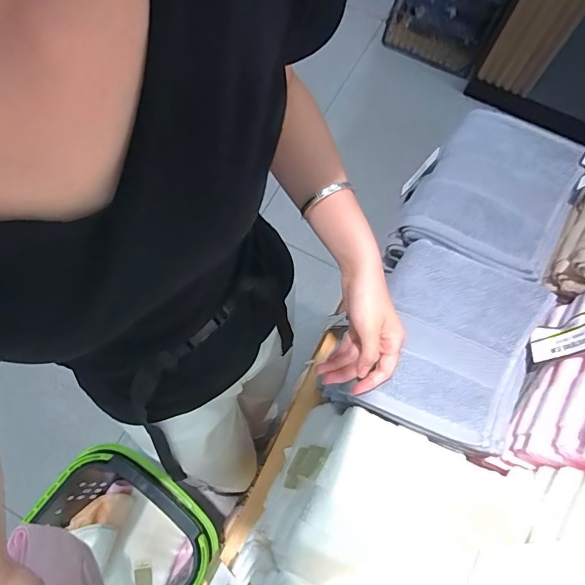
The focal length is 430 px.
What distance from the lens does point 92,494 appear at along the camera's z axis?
0.977m

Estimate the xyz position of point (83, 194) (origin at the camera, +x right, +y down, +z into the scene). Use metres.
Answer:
(-0.105, -0.047, 0.214)

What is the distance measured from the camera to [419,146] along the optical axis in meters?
2.080

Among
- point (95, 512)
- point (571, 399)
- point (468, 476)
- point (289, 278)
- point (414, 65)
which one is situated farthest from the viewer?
point (414, 65)

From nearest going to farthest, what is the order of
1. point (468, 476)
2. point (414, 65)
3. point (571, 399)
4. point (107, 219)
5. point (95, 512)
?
point (107, 219), point (571, 399), point (468, 476), point (95, 512), point (414, 65)

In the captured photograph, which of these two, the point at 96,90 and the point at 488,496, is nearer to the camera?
the point at 96,90

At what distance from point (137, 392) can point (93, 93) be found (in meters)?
0.326

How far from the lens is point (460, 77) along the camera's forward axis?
81.40 inches

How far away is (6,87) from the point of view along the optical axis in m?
0.169

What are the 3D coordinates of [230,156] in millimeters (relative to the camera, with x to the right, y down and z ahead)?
(-36, -74, 252)

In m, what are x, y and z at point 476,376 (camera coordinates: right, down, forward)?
(0.197, 0.096, 0.479)

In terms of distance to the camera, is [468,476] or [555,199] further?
[555,199]

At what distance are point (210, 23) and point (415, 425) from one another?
40.6 centimetres

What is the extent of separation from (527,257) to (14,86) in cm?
54.3

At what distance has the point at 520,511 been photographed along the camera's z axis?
0.409m

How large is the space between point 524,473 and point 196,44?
489 mm

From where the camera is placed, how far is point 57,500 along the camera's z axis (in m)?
0.844

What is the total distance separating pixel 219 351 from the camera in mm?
459

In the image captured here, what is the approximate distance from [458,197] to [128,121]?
462 mm

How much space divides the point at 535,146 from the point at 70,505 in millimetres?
1107

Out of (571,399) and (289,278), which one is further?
(289,278)

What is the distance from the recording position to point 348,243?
0.458 m

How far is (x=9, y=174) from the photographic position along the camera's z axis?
0.614 ft
